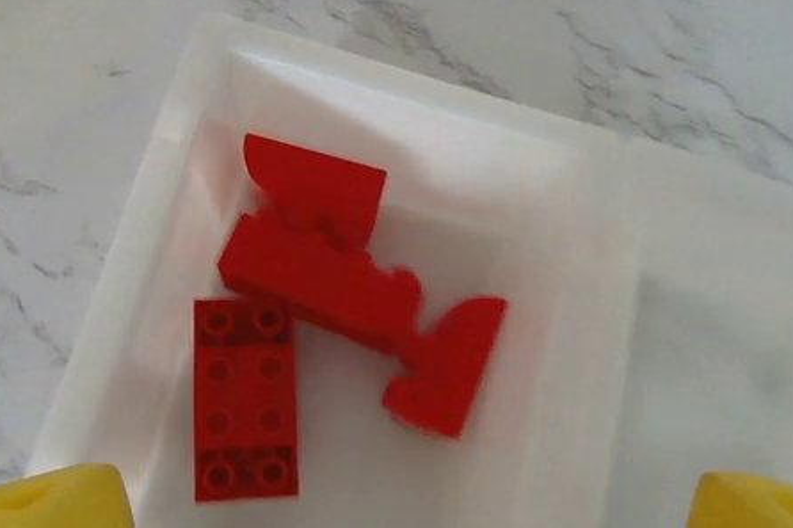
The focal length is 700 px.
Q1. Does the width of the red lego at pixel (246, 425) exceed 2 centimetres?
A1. Yes

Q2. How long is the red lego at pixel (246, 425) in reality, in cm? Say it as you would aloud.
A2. Six centimetres

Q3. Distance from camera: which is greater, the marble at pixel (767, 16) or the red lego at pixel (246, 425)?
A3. The marble

